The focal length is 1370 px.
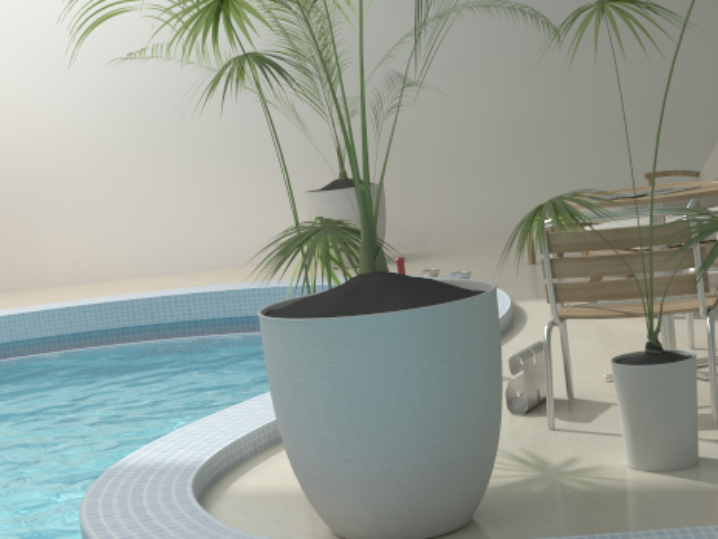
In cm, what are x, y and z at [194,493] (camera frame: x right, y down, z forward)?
(-50, 68, 416)

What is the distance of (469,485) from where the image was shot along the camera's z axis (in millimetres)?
3673

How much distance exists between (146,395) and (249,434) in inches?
119

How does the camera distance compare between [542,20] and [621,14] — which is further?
[542,20]

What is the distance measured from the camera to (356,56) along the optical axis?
1200cm

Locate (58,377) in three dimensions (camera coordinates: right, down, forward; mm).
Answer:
(-1978, 706, 8880)

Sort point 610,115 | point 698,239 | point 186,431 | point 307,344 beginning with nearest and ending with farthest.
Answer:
1. point 307,344
2. point 698,239
3. point 186,431
4. point 610,115

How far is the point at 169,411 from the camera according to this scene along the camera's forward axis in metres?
7.28

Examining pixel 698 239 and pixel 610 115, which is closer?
pixel 698 239

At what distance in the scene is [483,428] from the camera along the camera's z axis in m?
3.66

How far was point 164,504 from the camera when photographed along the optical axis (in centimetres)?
404

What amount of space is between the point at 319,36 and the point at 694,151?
11.1 ft

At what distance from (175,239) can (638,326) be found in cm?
638

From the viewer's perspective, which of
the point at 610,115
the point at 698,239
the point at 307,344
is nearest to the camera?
the point at 307,344

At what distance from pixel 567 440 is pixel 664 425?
577mm

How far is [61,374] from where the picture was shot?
899cm

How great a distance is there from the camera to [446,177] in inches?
474

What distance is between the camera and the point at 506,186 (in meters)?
12.0

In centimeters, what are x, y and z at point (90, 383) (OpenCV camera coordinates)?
(-168, 71, 848)

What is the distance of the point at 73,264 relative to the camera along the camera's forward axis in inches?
493

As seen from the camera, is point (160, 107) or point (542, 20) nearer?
point (542, 20)

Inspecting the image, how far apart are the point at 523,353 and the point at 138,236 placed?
7.77 meters

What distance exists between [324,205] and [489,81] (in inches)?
78.3
